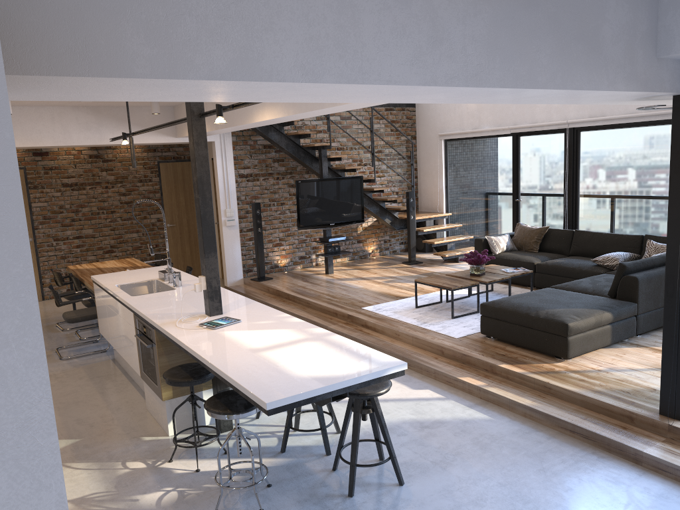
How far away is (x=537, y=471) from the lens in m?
3.67

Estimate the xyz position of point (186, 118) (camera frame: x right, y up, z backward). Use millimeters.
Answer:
(-1123, 1063, -4301)

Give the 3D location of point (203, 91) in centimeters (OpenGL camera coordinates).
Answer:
(-50, 64, -218)

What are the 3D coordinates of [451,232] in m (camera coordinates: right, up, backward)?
(2.01, 0.57, -10.65)

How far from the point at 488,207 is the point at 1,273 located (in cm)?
940

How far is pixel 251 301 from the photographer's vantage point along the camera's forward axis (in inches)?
184

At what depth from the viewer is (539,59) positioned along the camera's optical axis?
8.97 ft

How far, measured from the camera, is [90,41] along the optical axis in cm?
171

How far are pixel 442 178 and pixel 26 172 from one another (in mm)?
6852

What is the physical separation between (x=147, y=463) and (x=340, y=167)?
241 inches

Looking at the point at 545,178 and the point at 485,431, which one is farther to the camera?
the point at 545,178

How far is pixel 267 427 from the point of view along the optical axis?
14.7 feet

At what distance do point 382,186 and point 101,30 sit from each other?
912 centimetres

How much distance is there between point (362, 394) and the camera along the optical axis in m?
3.44

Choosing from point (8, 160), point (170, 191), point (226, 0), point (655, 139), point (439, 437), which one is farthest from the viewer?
point (170, 191)

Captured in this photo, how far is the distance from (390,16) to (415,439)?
2.93 meters

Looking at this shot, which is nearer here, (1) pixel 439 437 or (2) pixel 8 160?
(2) pixel 8 160

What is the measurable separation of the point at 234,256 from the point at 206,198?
17.1 ft

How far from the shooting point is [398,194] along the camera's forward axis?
430 inches

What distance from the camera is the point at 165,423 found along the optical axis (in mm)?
4476

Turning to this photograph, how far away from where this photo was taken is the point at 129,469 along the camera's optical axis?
13.0ft

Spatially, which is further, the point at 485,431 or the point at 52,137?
the point at 52,137

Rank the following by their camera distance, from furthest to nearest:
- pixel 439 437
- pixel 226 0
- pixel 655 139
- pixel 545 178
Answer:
pixel 545 178
pixel 655 139
pixel 439 437
pixel 226 0
